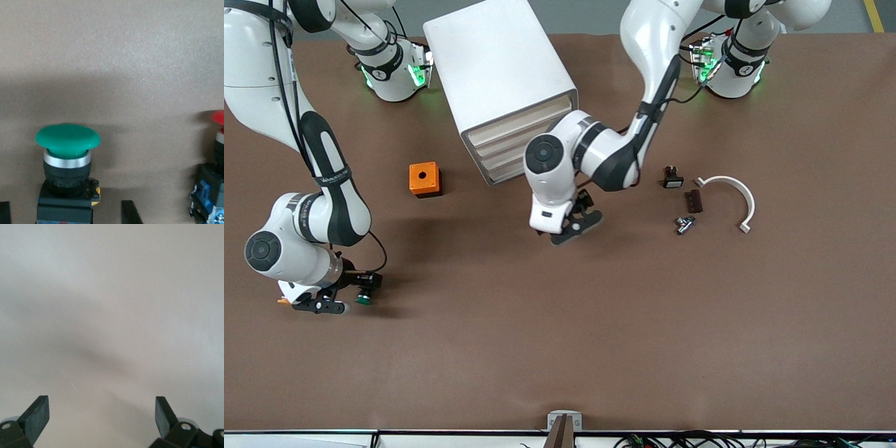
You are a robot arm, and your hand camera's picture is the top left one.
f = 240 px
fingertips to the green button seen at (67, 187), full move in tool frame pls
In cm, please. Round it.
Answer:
right 0 / up 2 / back 2
